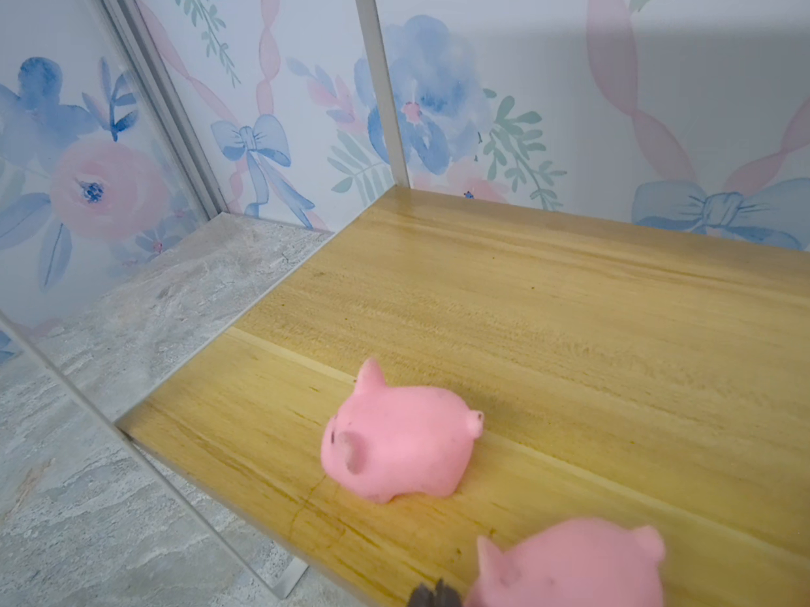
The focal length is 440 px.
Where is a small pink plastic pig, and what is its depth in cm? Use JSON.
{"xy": [399, 435], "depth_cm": 12.1}
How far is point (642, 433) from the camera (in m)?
0.139
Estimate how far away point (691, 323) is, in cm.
16.8
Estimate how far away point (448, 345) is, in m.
0.178
